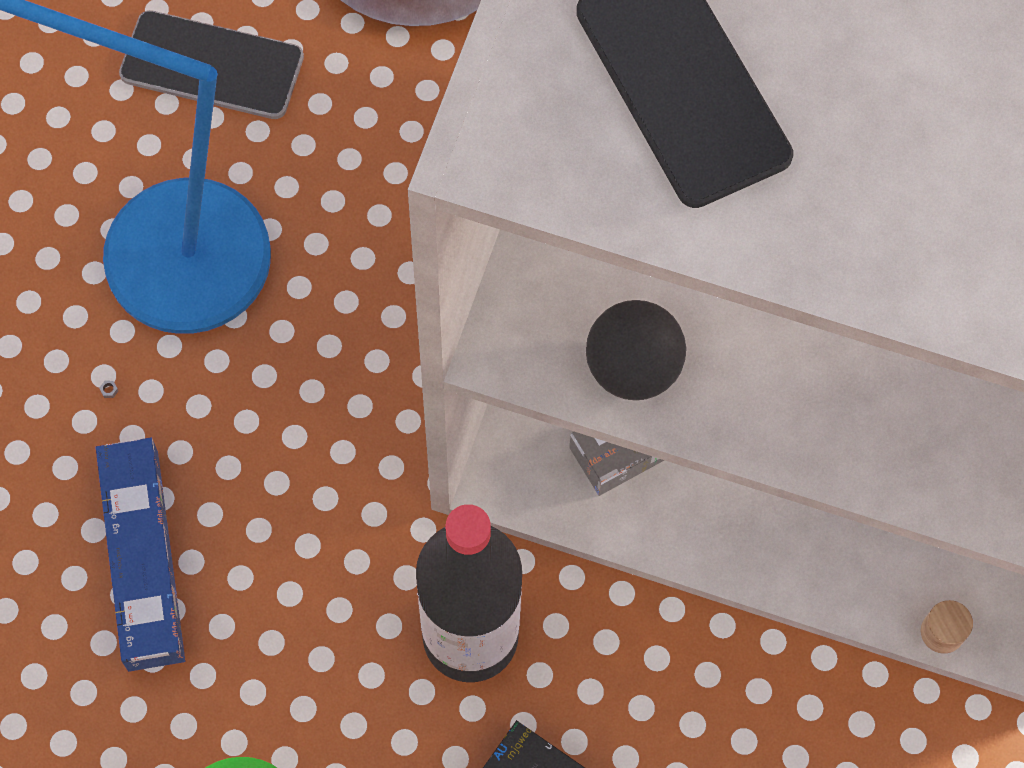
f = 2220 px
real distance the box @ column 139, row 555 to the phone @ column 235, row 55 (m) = 0.46
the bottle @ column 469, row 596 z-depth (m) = 1.54
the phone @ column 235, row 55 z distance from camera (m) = 1.92
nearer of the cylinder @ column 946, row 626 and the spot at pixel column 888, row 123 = spot at pixel column 888, row 123
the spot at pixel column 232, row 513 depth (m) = 1.79
